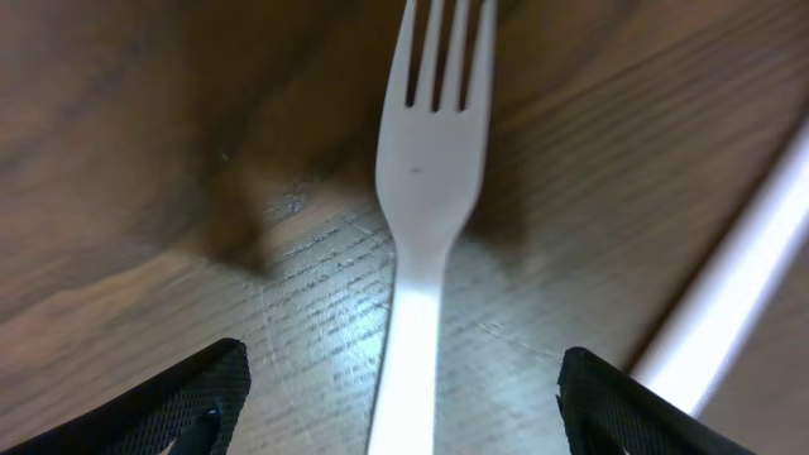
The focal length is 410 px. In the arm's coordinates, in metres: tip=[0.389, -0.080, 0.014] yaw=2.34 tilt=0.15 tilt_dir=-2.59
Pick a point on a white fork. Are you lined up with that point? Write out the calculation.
White fork: at (431, 153)
Spot straight below the gripper: (397, 321)
Error right in the image: about 0.008 m
Error up in the image: about 0.048 m
Image right, in the arm's axes = (cos(yaw), sin(yaw)) = (cos(2.34), sin(2.34)) = (-0.696, 0.718)
Image up, in the arm's axes = (-sin(yaw), cos(yaw)) = (-0.718, -0.696)
Move = error right * image right + error up * image up = 0.008 * (-0.696, 0.718) + 0.048 * (-0.718, -0.696) = (-0.040, -0.028) m
Target = tip + move = (0.389, -0.080) + (-0.040, -0.028) = (0.349, -0.108) m
Length of the move = sqrt((-0.040)^2 + (-0.028)^2) = 0.049 m
Lined up (within 0.02 m)? 0.049 >= 0.02, so no
